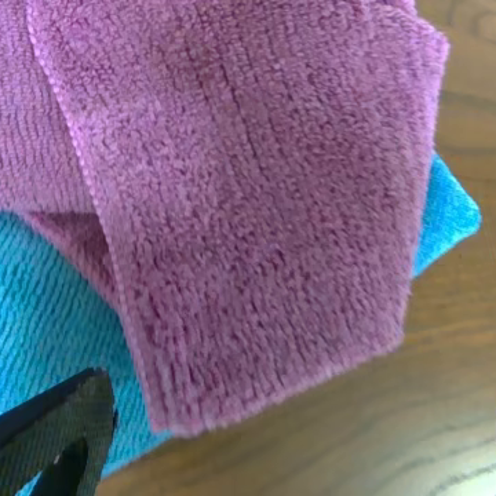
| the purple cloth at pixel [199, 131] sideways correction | Left: 2.9 centimeters. |
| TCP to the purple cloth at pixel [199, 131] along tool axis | 5.2 centimeters. |
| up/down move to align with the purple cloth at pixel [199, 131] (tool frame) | Up: 4.9 centimeters. |
